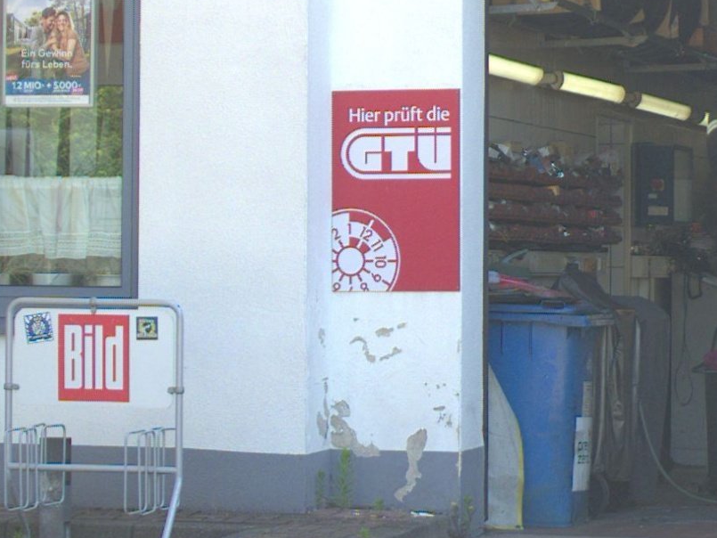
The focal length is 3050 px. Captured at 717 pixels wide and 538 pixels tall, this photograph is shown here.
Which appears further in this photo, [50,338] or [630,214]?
[630,214]

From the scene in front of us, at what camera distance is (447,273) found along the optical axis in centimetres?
1365

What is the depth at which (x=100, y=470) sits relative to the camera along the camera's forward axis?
42.0 feet

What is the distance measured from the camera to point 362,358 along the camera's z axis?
544 inches

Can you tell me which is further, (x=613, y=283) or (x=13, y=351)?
(x=613, y=283)

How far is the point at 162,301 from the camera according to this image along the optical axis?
13.7m

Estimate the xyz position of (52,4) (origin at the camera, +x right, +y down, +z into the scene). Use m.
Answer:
(-1.40, -1.21, 14.03)

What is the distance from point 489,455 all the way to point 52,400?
6.80 feet

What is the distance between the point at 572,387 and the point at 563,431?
0.69ft

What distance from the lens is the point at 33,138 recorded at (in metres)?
14.5

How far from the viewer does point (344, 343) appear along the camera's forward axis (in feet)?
44.9

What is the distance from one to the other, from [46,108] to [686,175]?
217 inches

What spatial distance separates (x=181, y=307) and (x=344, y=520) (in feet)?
4.53

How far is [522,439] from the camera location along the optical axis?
1415 cm

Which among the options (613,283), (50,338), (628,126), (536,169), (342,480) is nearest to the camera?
(50,338)

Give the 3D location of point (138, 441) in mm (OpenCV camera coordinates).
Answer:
(-993, 772, 13823)

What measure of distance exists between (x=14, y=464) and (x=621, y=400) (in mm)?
2945

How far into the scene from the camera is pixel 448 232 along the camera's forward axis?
13.7 metres

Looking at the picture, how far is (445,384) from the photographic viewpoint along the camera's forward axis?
13657 millimetres

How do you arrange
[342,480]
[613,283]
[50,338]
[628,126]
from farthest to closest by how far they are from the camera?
[628,126] → [613,283] → [342,480] → [50,338]

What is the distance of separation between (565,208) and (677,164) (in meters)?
2.76

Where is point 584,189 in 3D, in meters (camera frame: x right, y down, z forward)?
(1.20, -0.42, 16.15)

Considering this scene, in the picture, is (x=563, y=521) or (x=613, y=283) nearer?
(x=563, y=521)
